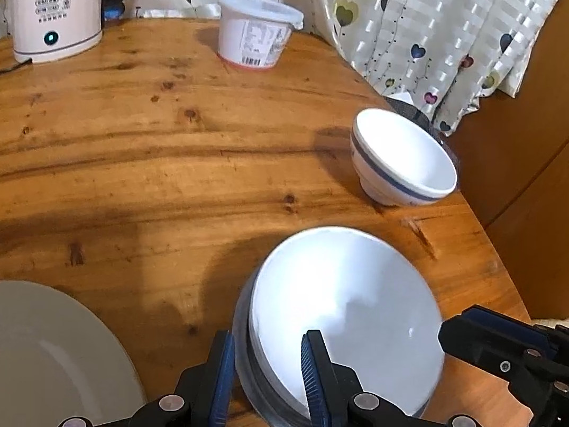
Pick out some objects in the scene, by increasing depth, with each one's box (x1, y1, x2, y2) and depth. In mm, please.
1. white bowl: [250, 227, 444, 416]; 168 mm
2. white bowl: [351, 108, 457, 205]; 307 mm

